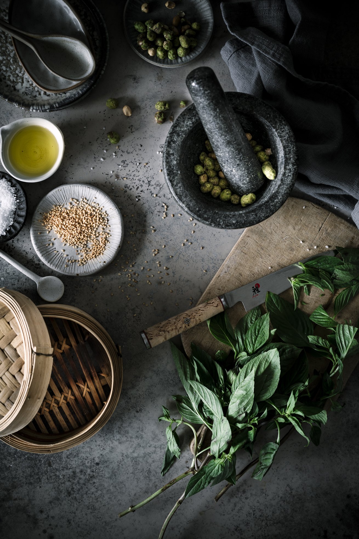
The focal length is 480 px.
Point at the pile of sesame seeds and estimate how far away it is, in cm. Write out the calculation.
Pixel: (79, 227)
Edges: (53, 206), (105, 248)
Span in the image = sqrt((105 - 53)^2 + (248 - 206)^2) = 67 px
True span: about 10.6 cm
Depth = focal length * true span / span in the image = 480 * 10.6 / 67 = 75.9 cm
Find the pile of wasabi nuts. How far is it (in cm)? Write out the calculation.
Pixel: (219, 179)
Edges: (198, 180), (270, 164)
Span in the image = sqrt((270 - 198)^2 + (180 - 164)^2) = 74 px
True span: about 10.6 cm
Depth = focal length * true span / span in the image = 480 * 10.6 / 74 = 68.8 cm
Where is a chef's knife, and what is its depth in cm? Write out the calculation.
Pixel: (225, 302)
Edges: (143, 339), (333, 254)
Span in the image = sqrt((333 - 143)^2 + (339 - 254)^2) = 208 px
True span: about 31.4 cm
Depth = focal length * true span / span in the image = 480 * 31.4 / 208 = 72.5 cm
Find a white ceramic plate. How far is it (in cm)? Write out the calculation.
Pixel: (71, 251)
Edges: (50, 267), (102, 191)
Span in the image = sqrt((102 - 50)^2 + (267 - 191)^2) = 92 px
True span: about 14.5 cm
Depth = focal length * true span / span in the image = 480 * 14.5 / 92 = 75.7 cm
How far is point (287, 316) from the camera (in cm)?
70.6
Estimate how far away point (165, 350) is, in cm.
77.1
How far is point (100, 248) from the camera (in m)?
0.75
